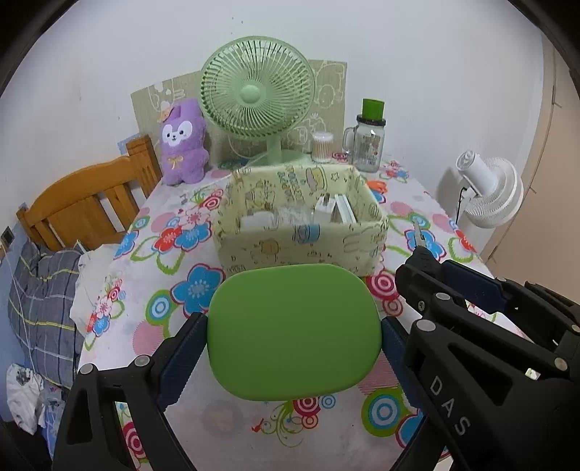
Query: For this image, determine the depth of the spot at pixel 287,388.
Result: About 92 mm.
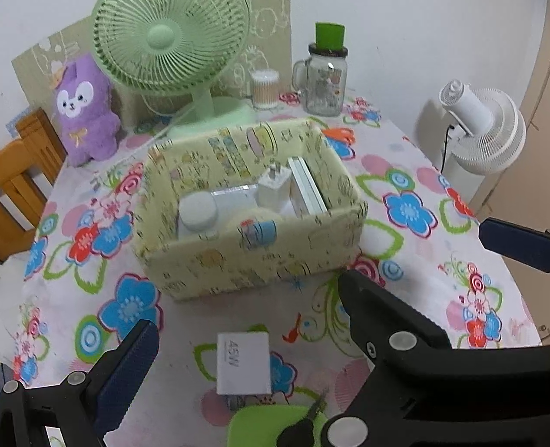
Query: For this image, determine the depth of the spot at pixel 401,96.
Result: About 658 mm.
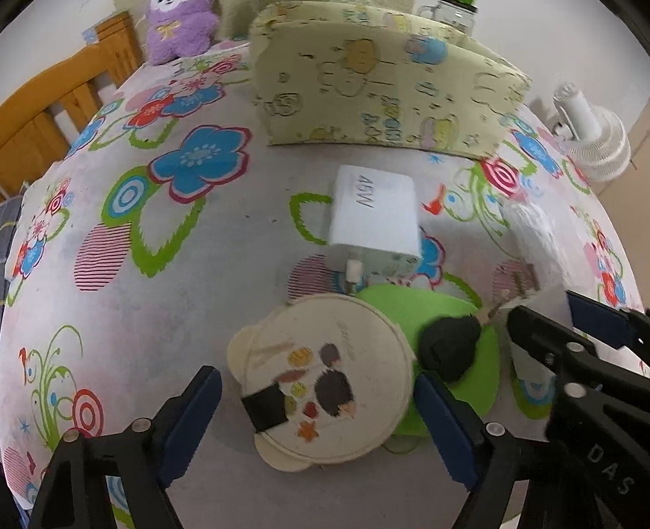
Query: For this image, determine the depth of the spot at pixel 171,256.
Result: About 146 mm.
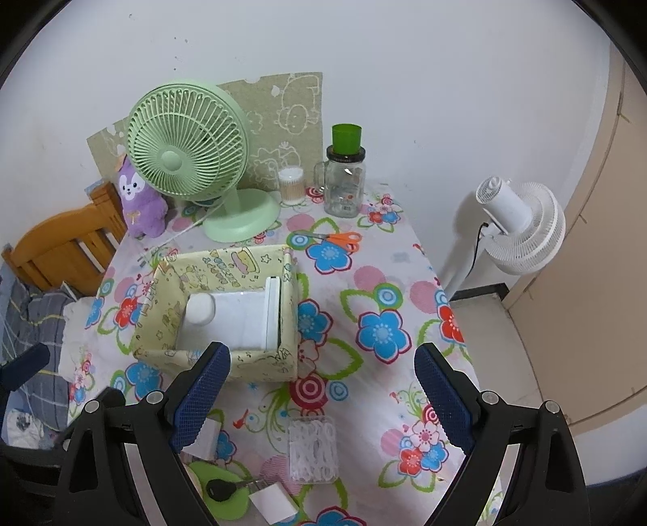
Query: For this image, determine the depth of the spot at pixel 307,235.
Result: About 472 mm.
